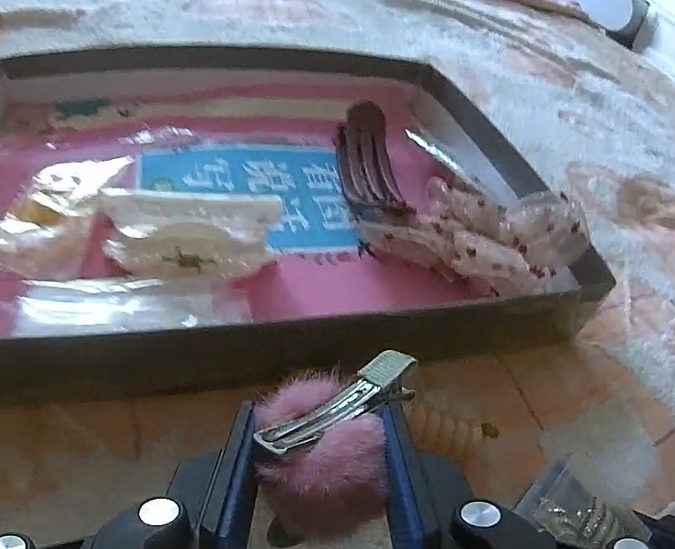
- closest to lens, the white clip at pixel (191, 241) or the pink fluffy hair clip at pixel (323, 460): The pink fluffy hair clip.
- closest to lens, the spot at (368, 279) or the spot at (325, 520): The spot at (325, 520).
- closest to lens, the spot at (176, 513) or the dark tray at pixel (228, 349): The spot at (176, 513).
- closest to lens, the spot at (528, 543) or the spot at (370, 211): The spot at (528, 543).
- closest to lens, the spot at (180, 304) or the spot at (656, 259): The spot at (180, 304).
